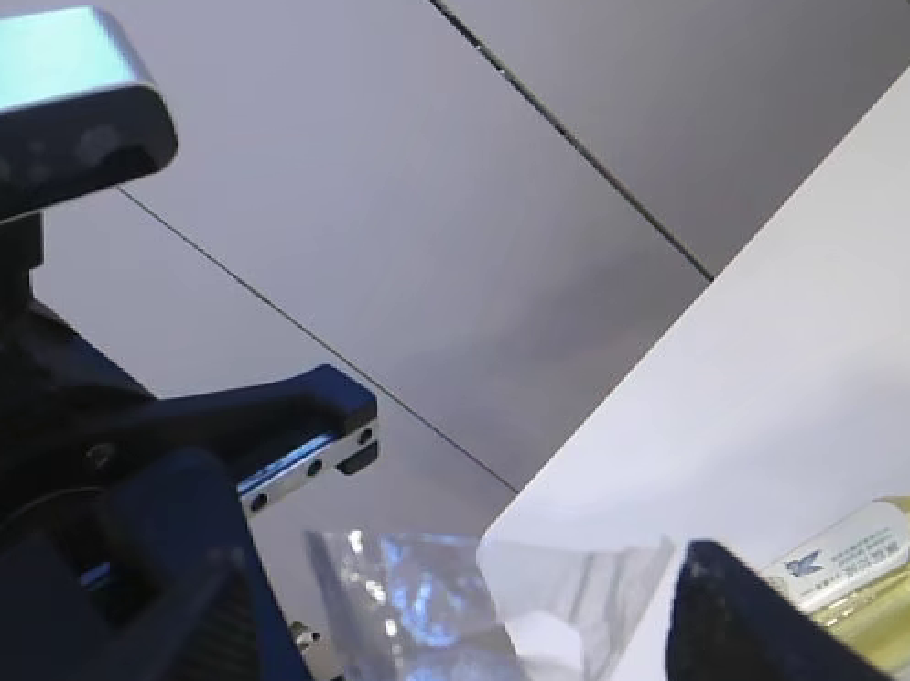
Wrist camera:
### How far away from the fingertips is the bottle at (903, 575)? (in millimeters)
396

